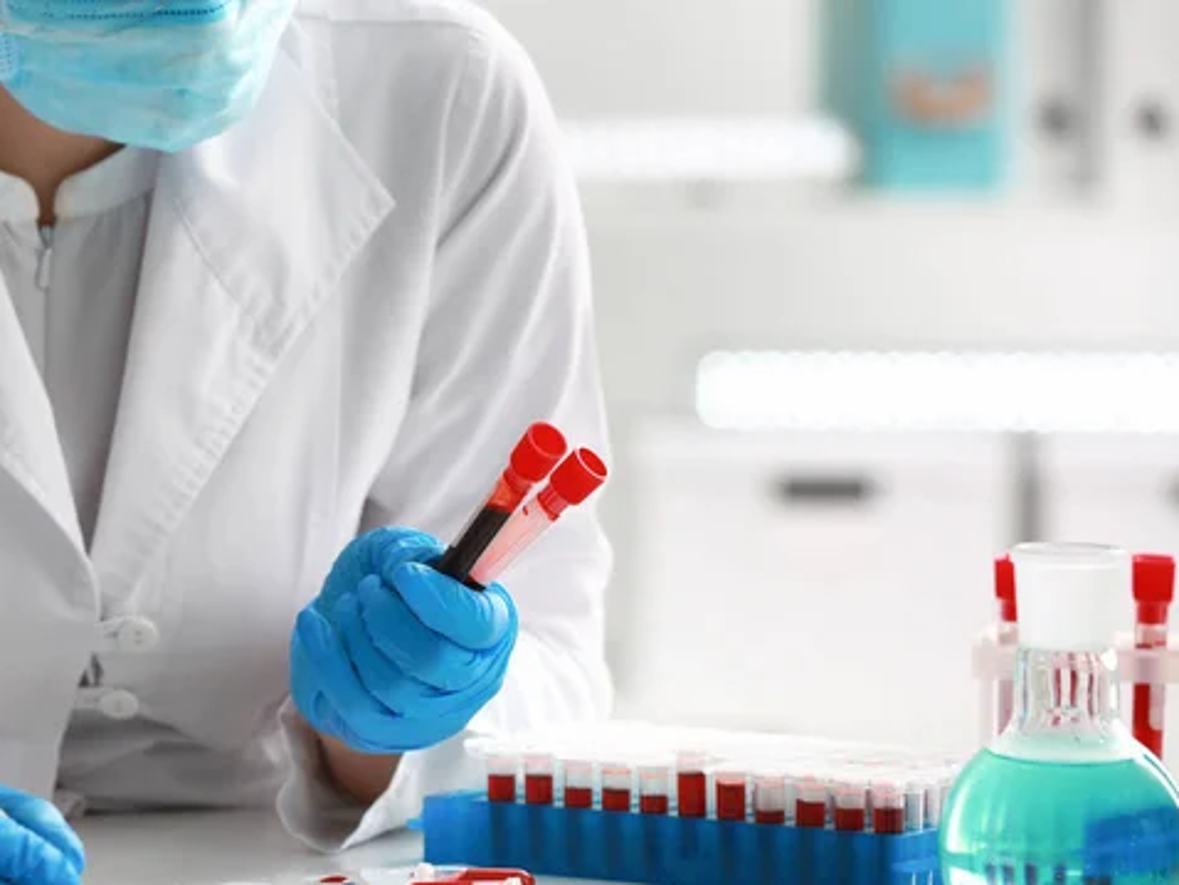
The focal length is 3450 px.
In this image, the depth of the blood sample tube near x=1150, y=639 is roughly 1.3 meters.
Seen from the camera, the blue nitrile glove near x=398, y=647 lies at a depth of 1.3 meters.
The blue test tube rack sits 1.3 meters from the camera.
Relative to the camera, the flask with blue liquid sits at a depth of 1.1 meters.
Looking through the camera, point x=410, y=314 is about 1.5 meters away.
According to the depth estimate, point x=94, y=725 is 1.5 meters from the camera.
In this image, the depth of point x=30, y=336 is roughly 1.5 meters.
